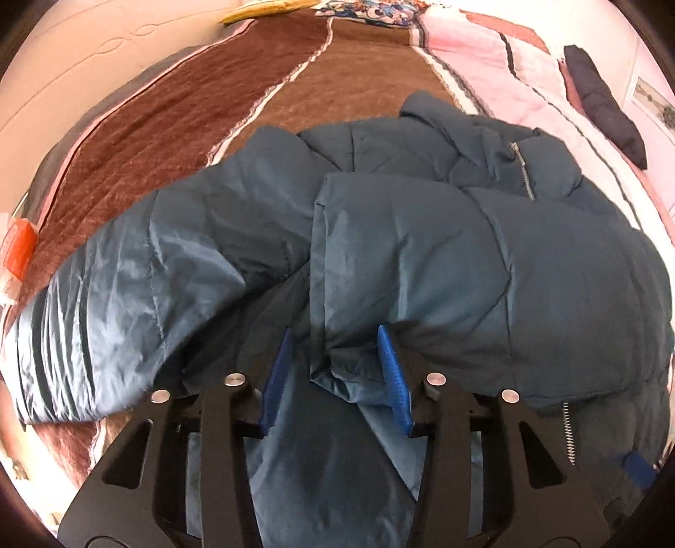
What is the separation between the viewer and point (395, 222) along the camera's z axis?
0.118 metres

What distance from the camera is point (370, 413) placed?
3.90 inches

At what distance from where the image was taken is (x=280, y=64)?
0.424 m

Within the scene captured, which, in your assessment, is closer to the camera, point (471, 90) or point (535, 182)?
point (535, 182)

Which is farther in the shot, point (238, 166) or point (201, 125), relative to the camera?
point (201, 125)

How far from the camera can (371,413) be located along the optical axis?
0.099 meters

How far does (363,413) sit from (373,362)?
0.079ft

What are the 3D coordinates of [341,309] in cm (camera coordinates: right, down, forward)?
(0.3, 1.7, 11.2)

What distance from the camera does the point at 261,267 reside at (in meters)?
0.130

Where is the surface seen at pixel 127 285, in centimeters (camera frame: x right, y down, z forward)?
(-12.6, 0.9, 12.2)

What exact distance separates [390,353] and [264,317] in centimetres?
6.5

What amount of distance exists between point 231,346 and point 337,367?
0.054 meters

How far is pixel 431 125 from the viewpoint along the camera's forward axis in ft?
0.678

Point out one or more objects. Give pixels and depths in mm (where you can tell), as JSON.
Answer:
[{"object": "pink quilt", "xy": [484, 55]}, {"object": "dark garment", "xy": [603, 104]}, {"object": "brown blanket", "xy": [169, 140], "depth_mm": 267}]

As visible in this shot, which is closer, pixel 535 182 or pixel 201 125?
pixel 535 182

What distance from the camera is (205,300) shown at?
113mm

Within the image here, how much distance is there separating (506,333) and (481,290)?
0.104 ft

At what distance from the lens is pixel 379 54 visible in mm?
488
